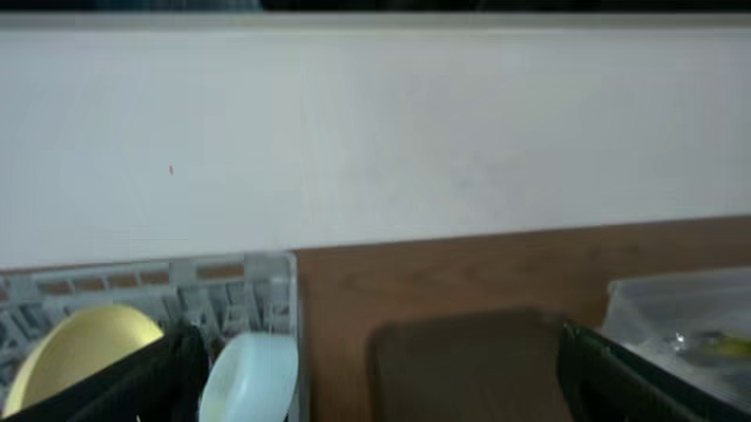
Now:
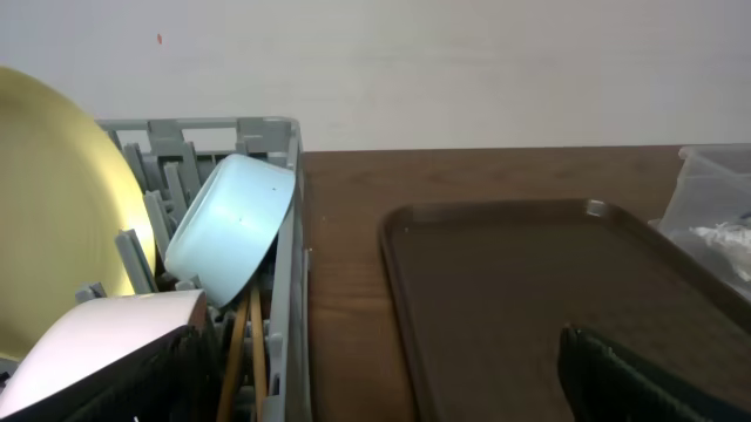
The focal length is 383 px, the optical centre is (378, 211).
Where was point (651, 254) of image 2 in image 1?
hidden
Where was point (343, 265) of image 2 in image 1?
[337, 390]
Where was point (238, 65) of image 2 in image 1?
[240, 185]
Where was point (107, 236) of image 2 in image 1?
hidden
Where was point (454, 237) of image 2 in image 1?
[428, 354]
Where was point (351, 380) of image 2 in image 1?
out of view
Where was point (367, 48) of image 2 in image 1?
[353, 166]
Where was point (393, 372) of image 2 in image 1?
out of view
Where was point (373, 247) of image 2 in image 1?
[362, 368]
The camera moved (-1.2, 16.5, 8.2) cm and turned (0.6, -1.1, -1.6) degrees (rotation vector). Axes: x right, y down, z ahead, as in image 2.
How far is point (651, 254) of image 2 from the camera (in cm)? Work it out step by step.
In image 1: hidden, so can't triangulate
Depth by eye ≈ 39.0 cm
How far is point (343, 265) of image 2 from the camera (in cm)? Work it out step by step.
In image 1: (337, 390)
Lens distortion: small
With the camera's turn undone = (337, 390) rotated by (-0.6, 1.1, 1.6) degrees = (339, 393)
Shift in y = 393 − 265 = 128 px
Pixels from centre = 393 − 211 = 182 px
Depth = (focal length × move down − pixels from centre × move ahead) ÷ shift = (383 × 16.5 − 182 × 8.2) ÷ 128 = (6319.5 − 1492.4) ÷ 128 = 4827.1 ÷ 128 = 37.7 cm
